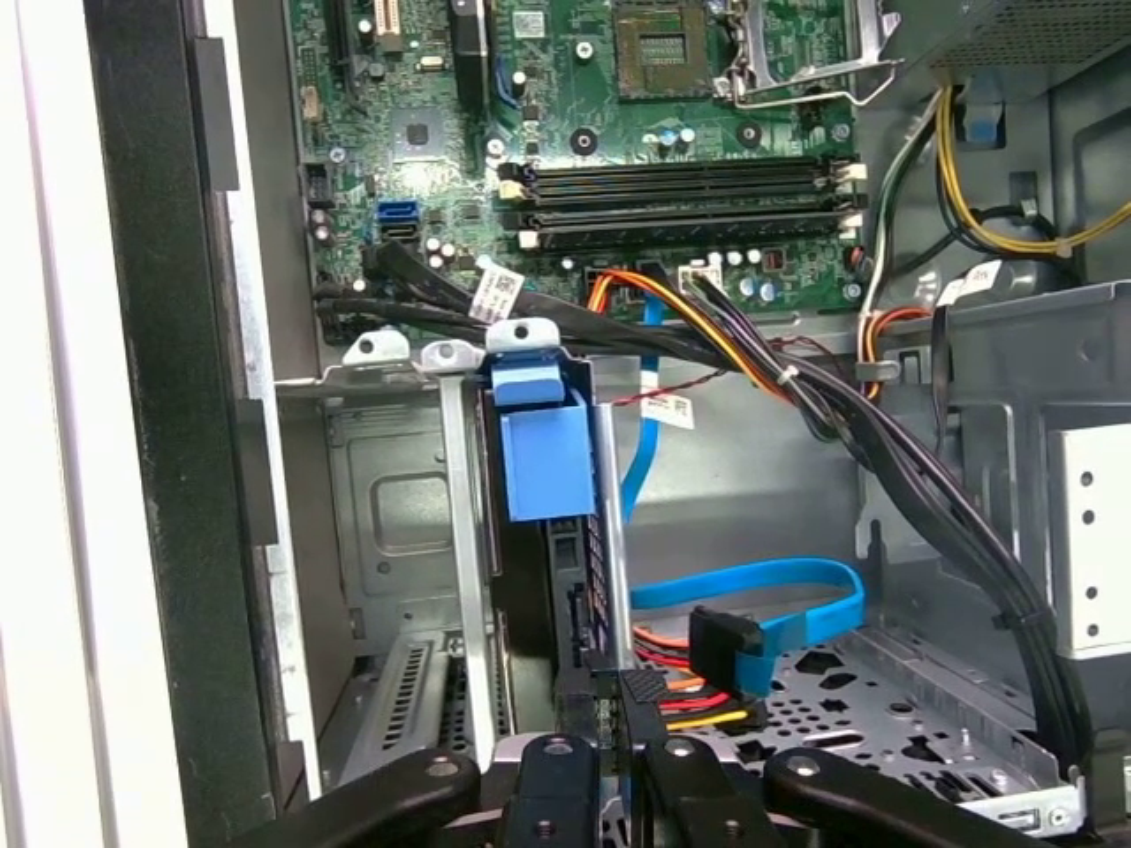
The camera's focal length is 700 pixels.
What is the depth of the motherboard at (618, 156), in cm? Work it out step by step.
True span: about 23.8 cm
Edge pixels: (303, 156), (854, 156)
Span in pixels = 854 - 303 = 551 px
Distance from the camera = focal length * true span / span in pixels = 700 * 23.8 / 551 = 30.2 cm
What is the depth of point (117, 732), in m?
0.316
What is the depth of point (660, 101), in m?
0.309
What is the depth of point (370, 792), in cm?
9.9
